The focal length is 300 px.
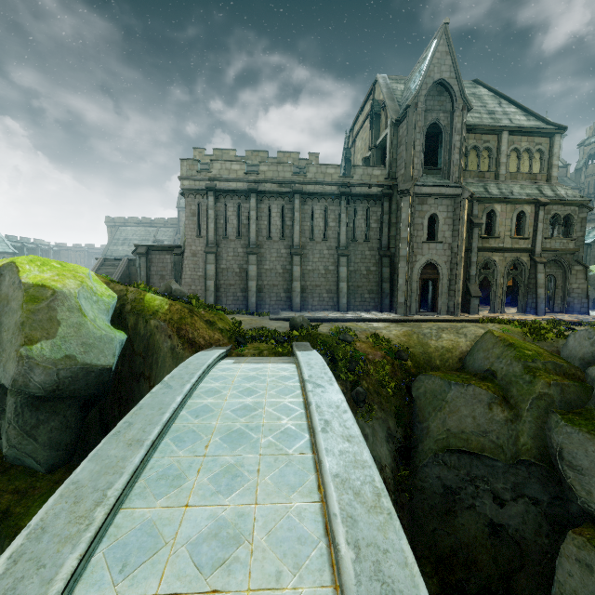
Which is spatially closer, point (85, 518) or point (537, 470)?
point (85, 518)

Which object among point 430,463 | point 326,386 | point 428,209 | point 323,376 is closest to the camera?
point 326,386

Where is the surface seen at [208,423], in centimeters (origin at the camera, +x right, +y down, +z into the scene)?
(-162, 230, 543)

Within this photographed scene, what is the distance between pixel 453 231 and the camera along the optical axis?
2070cm

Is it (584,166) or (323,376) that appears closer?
(323,376)

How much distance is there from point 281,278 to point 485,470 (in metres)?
16.1

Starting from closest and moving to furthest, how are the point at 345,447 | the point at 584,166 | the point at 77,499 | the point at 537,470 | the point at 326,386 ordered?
the point at 77,499
the point at 345,447
the point at 326,386
the point at 537,470
the point at 584,166

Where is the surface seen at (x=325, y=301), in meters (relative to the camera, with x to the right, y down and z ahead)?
(2.14, 0.32, 22.50)

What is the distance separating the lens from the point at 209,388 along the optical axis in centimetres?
700

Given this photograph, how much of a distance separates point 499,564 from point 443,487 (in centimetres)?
237

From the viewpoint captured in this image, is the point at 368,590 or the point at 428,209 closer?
the point at 368,590

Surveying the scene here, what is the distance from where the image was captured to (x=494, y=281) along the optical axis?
2230cm

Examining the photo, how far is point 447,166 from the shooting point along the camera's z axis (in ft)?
67.9

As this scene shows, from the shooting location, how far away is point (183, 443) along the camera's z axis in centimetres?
483

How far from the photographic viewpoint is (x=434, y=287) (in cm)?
2117

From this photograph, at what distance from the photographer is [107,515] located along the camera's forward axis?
321 cm

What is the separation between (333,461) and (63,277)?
32.6ft

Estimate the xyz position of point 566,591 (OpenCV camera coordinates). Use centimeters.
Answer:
(662, 724, 732)

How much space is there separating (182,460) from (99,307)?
23.9ft

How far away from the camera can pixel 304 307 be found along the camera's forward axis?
22.4 m

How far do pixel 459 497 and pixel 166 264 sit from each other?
28736 mm

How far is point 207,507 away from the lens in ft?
12.0

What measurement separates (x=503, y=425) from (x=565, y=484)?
206 cm
